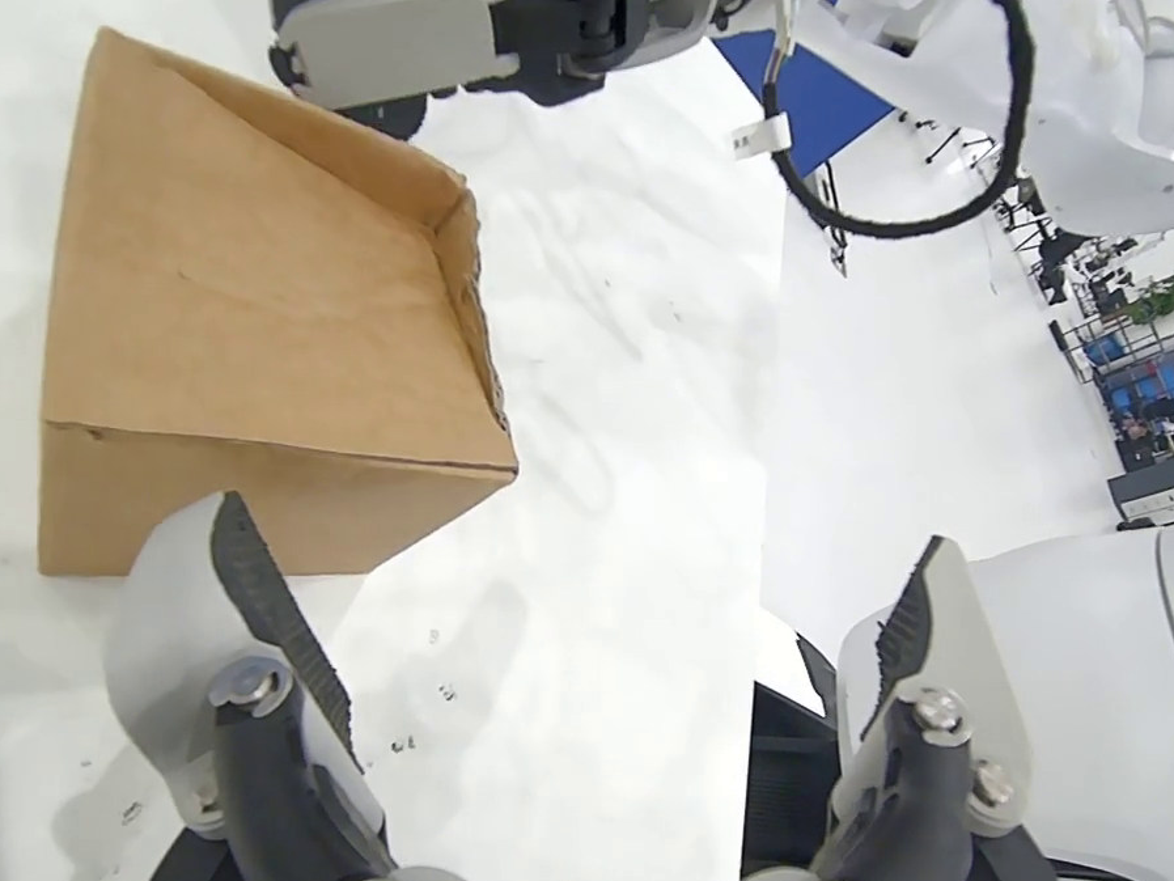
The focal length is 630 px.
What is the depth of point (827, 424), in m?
2.32
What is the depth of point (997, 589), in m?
0.36
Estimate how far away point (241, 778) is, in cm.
6.9
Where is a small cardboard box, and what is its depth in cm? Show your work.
Pixel: (265, 317)
Edge pixels: (51, 301), (482, 316)
Apparent size = √((482 − 51)² + (316 − 301)²) = 431 px
Real size ≈ 8.0 cm
Depth = focal length × real size / apparent size = 630 × 8.0 / 431 = 11.7 cm
